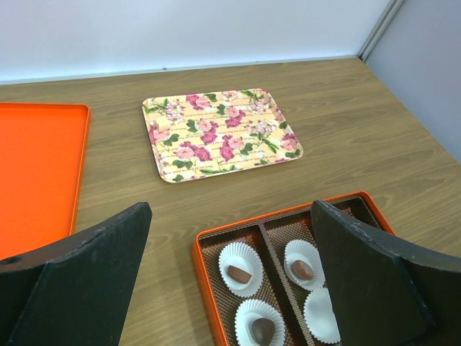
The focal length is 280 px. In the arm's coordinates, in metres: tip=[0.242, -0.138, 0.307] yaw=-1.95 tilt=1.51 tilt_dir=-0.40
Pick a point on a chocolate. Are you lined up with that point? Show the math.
Chocolate: at (238, 274)
Spot straight below the gripper: (192, 312)
Error right in the image ~ 0.063 m
Error up in the image ~ 0.051 m
Image right, in the arm's axes = (cos(yaw), sin(yaw)) = (cos(-1.95), sin(-1.95)) = (-0.370, -0.929)
Image up, in the arm's axes = (-sin(yaw), cos(yaw)) = (0.929, -0.370)
Move = error right * image right + error up * image up = 0.063 * (-0.370, -0.929) + 0.051 * (0.929, -0.370) = (0.024, -0.077) m
New position = tip + move = (0.242, -0.138) + (0.024, -0.077) = (0.266, -0.215) m
Length of the move = sqrt(0.024**2 + (-0.077)**2) = 0.081 m
Lined up (within 0.02 m)? 0.081 >= 0.02, so no
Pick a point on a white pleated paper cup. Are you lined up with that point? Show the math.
White pleated paper cup: at (239, 255)
Spot straight below the gripper: (192, 312)
Error right in the image ~ 0.066 m
Error up in the image ~ 0.079 m
Image right, in the arm's axes = (cos(yaw), sin(yaw)) = (cos(-1.95), sin(-1.95)) = (-0.370, -0.929)
Image up, in the arm's axes = (-sin(yaw), cos(yaw)) = (0.929, -0.370)
Move = error right * image right + error up * image up = 0.066 * (-0.370, -0.929) + 0.079 * (0.929, -0.370) = (0.049, -0.091) m
New position = tip + move = (0.242, -0.138) + (0.049, -0.091) = (0.291, -0.229) m
Length of the move = sqrt(0.049**2 + (-0.091)**2) = 0.103 m
Lined up (within 0.02 m)? 0.103 >= 0.02, so no
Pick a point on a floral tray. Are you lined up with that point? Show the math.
Floral tray: at (213, 133)
Spot straight below the gripper: (192, 312)
Error right in the image ~ 0.019 m
Error up in the image ~ 0.334 m
Image right, in the arm's axes = (cos(yaw), sin(yaw)) = (cos(-1.95), sin(-1.95)) = (-0.370, -0.929)
Image up, in the arm's axes = (-sin(yaw), cos(yaw)) = (0.929, -0.370)
Move = error right * image right + error up * image up = 0.019 * (-0.370, -0.929) + 0.334 * (0.929, -0.370) = (0.303, -0.141) m
New position = tip + move = (0.242, -0.138) + (0.303, -0.141) = (0.545, -0.279) m
Length of the move = sqrt(0.303**2 + (-0.141)**2) = 0.334 m
Lined up (within 0.02 m)? 0.334 >= 0.02, so no
